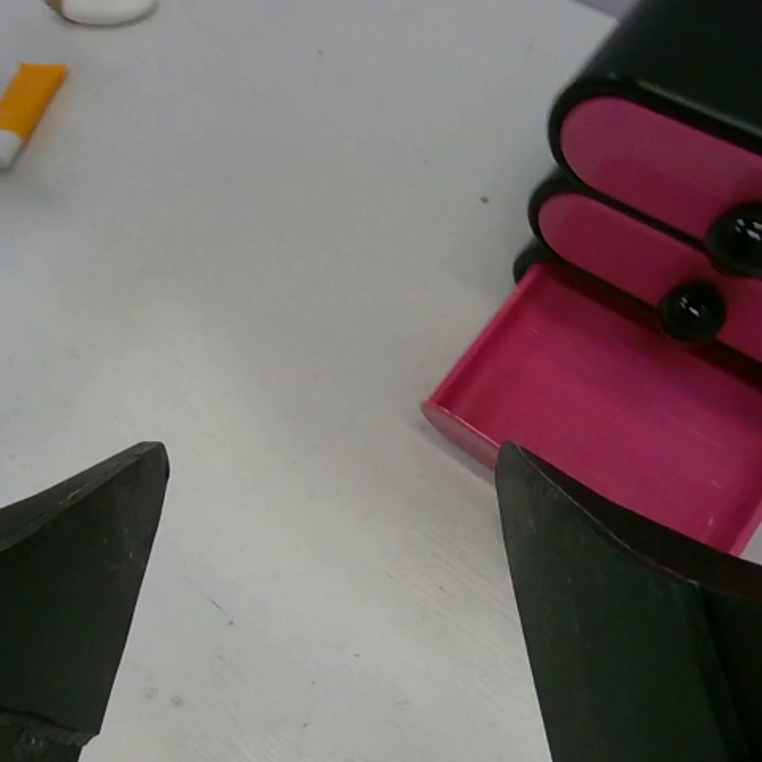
Input: For alignment with the black knob located at column 748, row 242, is a left correction of the hand required?
Output: Nope.
Input: Which way is the drawer located at column 664, row 167, left or right of the gripper jaws?
Output: Right.
Input: How much further along its pointing direction must the tool tip go to reach the level of the black knob located at column 748, row 242? [m]
Output: 0.115 meters.
Input: 0.066 meters forward along the gripper axis — would that still leave it short of the drawer located at column 664, row 167?
Output: Yep.
